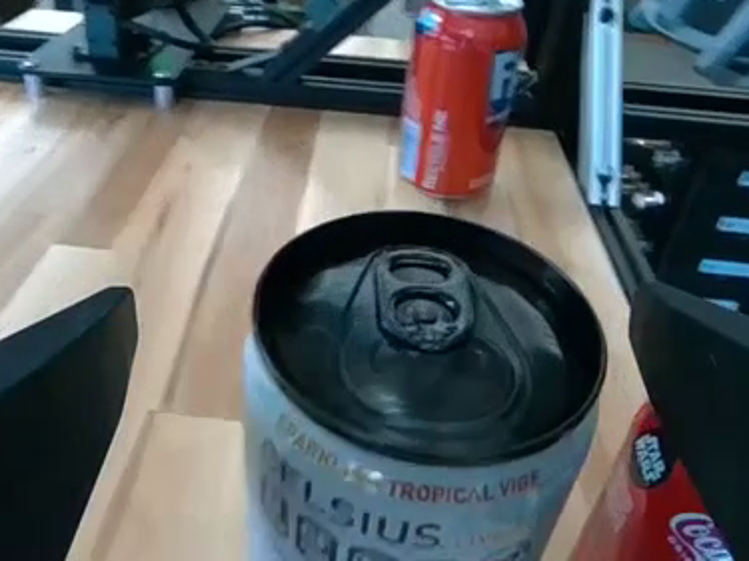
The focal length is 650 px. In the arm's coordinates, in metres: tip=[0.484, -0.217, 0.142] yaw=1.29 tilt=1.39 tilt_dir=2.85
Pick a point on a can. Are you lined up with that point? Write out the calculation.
Can: at (424, 348)
Spot straight below the gripper: (384, 319)
Error right in the image ~ 0.004 m
Error up in the image ~ -0.011 m
Image right, in the arm's axes = (cos(yaw), sin(yaw)) = (cos(1.29), sin(1.29)) = (0.277, 0.961)
Image up, in the arm's axes = (-sin(yaw), cos(yaw)) = (-0.961, 0.277)
Move = error right * image right + error up * image up = 0.004 * (0.277, 0.961) + (-0.011) * (-0.961, 0.277) = (0.012, 0.001) m
Target = tip + move = (0.484, -0.217) + (0.012, 0.001) = (0.496, -0.216) m
Length of the move = sqrt(0.012**2 + 0.001**2) = 0.012 m
Lined up (within 0.02 m)? 0.012 < 0.02, so yes
